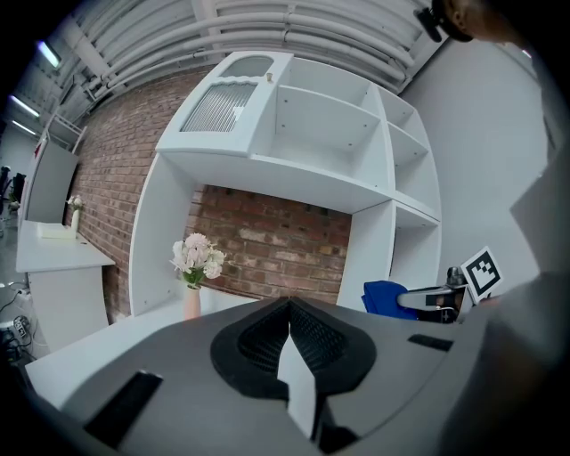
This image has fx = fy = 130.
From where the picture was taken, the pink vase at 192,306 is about 0.34 meters away.
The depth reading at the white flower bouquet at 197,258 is 0.29 meters.
